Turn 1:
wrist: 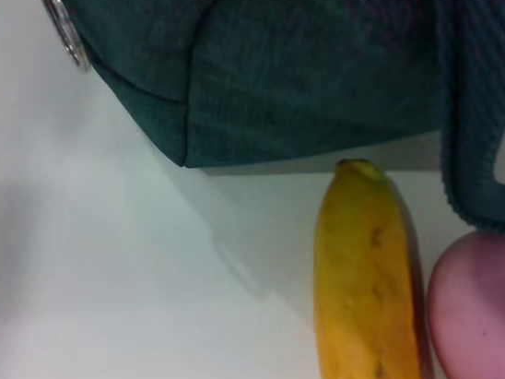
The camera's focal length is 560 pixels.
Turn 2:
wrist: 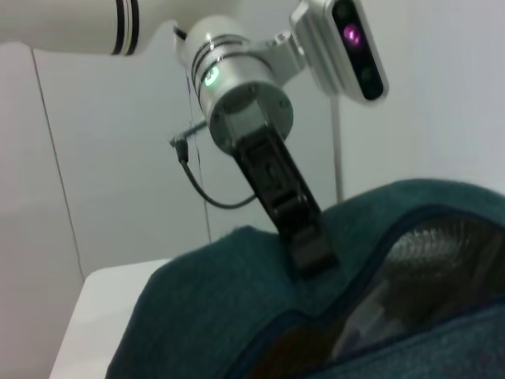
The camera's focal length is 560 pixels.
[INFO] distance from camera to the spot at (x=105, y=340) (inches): 23.4
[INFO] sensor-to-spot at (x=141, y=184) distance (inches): 61.8
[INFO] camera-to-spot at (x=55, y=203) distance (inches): 61.8
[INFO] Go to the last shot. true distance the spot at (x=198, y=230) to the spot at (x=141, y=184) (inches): 8.3
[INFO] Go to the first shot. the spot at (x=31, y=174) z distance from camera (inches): 10.0
